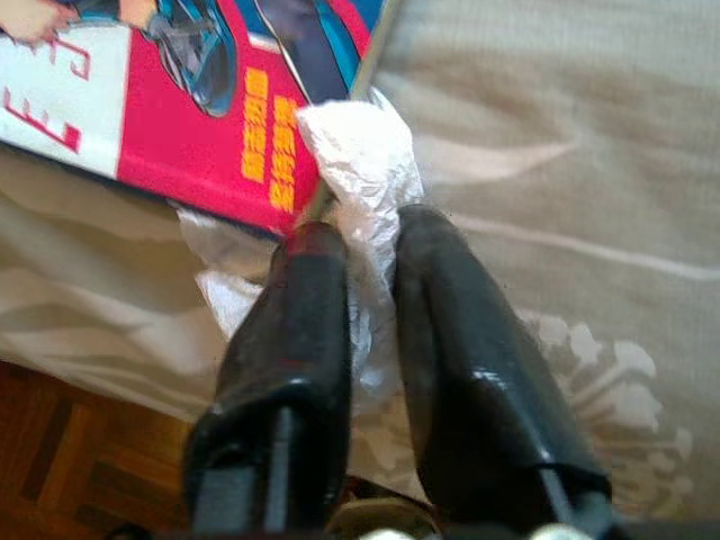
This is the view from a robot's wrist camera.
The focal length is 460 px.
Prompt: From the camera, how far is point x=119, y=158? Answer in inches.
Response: 4.2 in

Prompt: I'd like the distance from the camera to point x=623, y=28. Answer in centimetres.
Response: 10.6 cm

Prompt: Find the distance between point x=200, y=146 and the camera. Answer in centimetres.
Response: 10.4 cm

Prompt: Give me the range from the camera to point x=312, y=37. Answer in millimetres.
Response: 105 mm

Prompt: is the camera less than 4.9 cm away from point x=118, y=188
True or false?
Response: false

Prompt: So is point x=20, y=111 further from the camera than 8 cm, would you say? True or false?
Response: true

